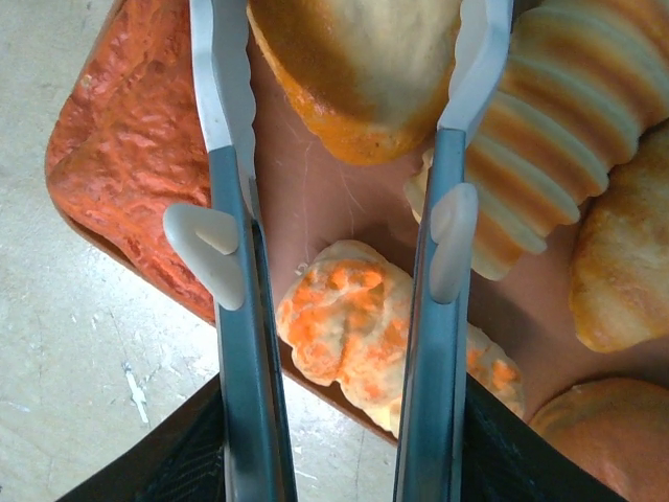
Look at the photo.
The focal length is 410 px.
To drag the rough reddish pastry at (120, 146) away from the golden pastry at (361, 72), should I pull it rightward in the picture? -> No
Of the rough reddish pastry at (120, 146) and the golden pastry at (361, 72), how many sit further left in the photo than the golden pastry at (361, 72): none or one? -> One
